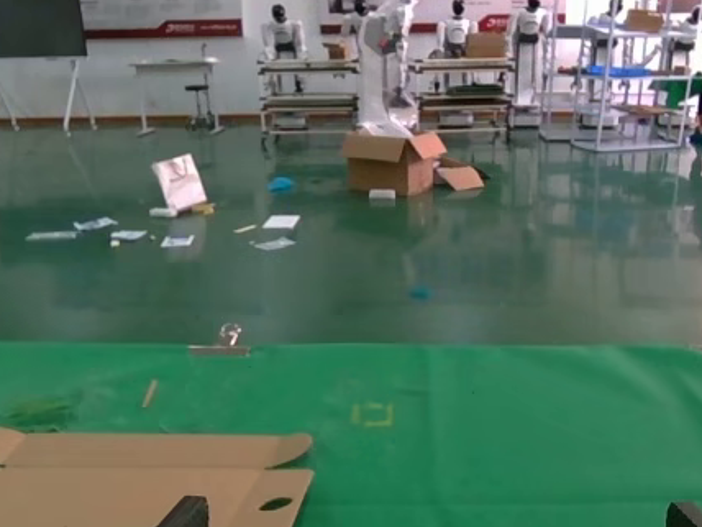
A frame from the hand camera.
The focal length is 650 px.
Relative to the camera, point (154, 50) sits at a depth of 7.4 meters.
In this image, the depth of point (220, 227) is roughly 3.9 meters.
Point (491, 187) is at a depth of 4.8 meters.
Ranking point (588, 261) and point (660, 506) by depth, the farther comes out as point (588, 261).
